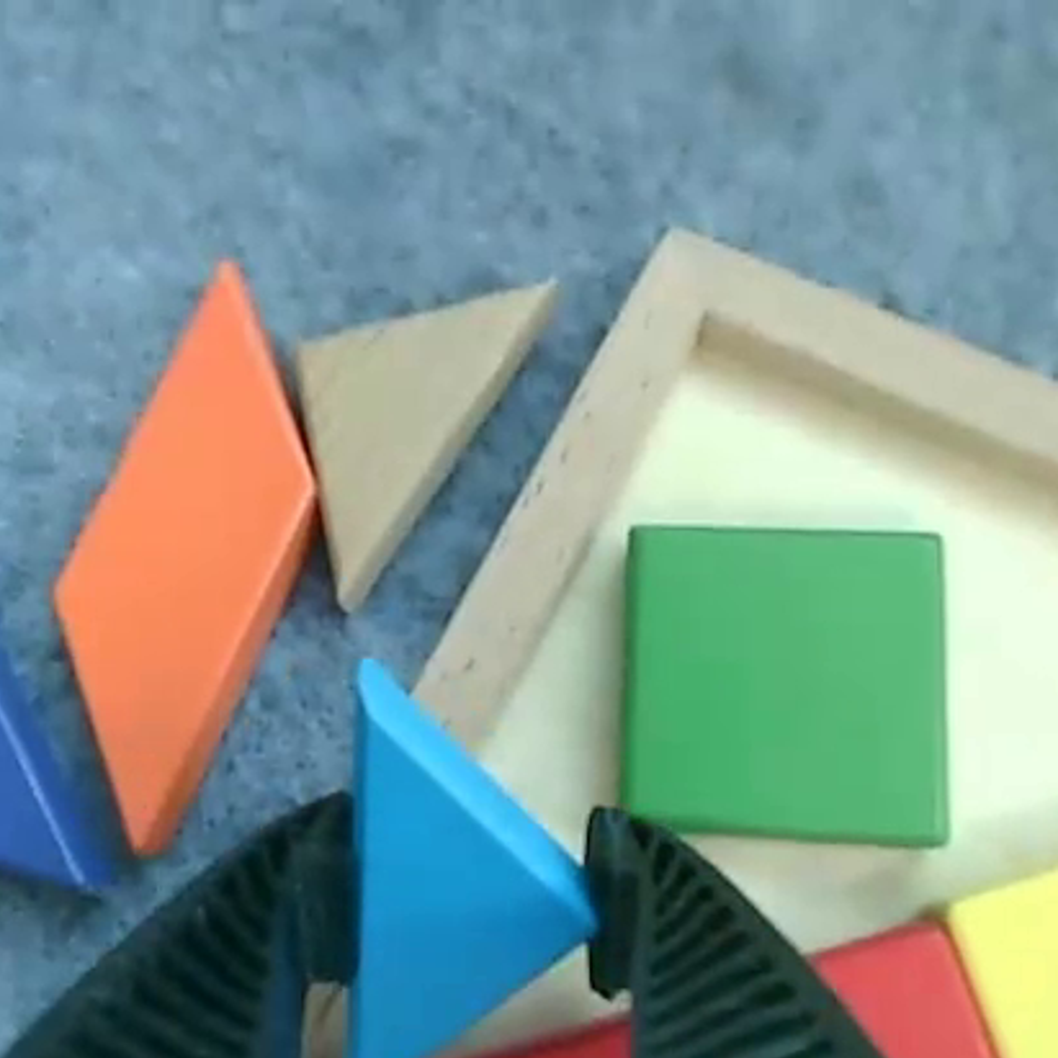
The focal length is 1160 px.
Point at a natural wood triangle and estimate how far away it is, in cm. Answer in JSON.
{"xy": [402, 415], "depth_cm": 14.3}
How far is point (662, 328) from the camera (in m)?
0.142
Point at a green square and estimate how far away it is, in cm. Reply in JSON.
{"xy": [781, 683], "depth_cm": 13.1}
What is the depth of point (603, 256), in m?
0.155
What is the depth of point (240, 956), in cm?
9.6
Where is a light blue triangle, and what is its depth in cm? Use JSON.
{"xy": [431, 863], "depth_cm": 10.6}
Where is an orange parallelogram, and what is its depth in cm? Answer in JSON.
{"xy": [184, 595], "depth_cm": 14.1}
